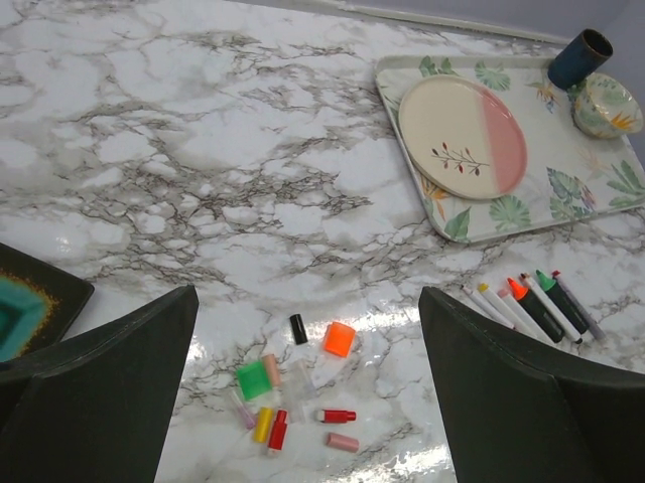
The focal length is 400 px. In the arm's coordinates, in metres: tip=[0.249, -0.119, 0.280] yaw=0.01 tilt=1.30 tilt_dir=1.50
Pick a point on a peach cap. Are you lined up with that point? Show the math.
Peach cap: pixel (271, 369)
Spot straight below the gripper: (239, 371)
Error right in the image ≈ 0.030 m
Error up in the image ≈ 0.002 m
Image right, in the arm's axes = (cos(yaw), sin(yaw)) = (cos(0.01), sin(0.01)) = (1.000, 0.010)
Image up, in the arm's axes = (-sin(yaw), cos(yaw)) = (-0.010, 1.000)
Move = error right × image right + error up × image up = 0.030 × (1.000, 0.010) + 0.002 × (-0.010, 1.000) = (0.030, 0.002) m
Target = tip + move = (0.249, -0.119) + (0.030, 0.002) = (0.279, -0.117) m
Length of the move = √(0.030² + 0.002²) = 0.030 m
Lined up (within 0.02 m)? 0.030 ≥ 0.02, so no
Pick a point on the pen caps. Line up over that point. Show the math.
Pen caps: pixel (292, 387)
Spot straight below the gripper: (239, 371)
Error right in the image ≈ 0.053 m
Error up in the image ≈ -0.014 m
Image right, in the arm's axes = (cos(yaw), sin(yaw)) = (cos(0.01), sin(0.01)) = (1.000, 0.010)
Image up, in the arm's axes = (-sin(yaw), cos(yaw)) = (-0.010, 1.000)
Move = error right × image right + error up × image up = 0.053 × (1.000, 0.010) + (-0.014) × (-0.010, 1.000) = (0.053, -0.013) m
Target = tip + move = (0.249, -0.119) + (0.053, -0.013) = (0.302, -0.132) m
Length of the move = √(0.053² + (-0.013)²) = 0.055 m
Already lined up (within 0.02 m)? 0.055 ≥ 0.02, so no
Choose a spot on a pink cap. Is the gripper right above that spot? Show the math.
Pink cap: pixel (342, 442)
Spot straight below the gripper: (239, 371)
Error right in the image ≈ 0.102 m
Error up in the image ≈ -0.063 m
Image right, in the arm's axes = (cos(yaw), sin(yaw)) = (cos(0.01), sin(0.01)) = (1.000, 0.010)
Image up, in the arm's axes = (-sin(yaw), cos(yaw)) = (-0.010, 1.000)
Move = error right × image right + error up × image up = 0.102 × (1.000, 0.010) + (-0.063) × (-0.010, 1.000) = (0.103, -0.062) m
Target = tip + move = (0.249, -0.119) + (0.103, -0.062) = (0.352, -0.181) m
Length of the move = √(0.103² + (-0.062)²) = 0.120 m
Lined up (within 0.02 m)? 0.120 ≥ 0.02, so no
